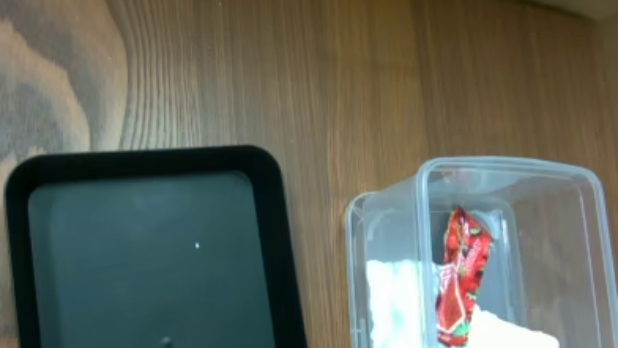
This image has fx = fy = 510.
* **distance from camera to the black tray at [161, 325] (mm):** 360
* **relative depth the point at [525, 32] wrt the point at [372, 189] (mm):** 130
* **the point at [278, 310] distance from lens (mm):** 396
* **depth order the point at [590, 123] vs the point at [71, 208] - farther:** point at [590, 123]
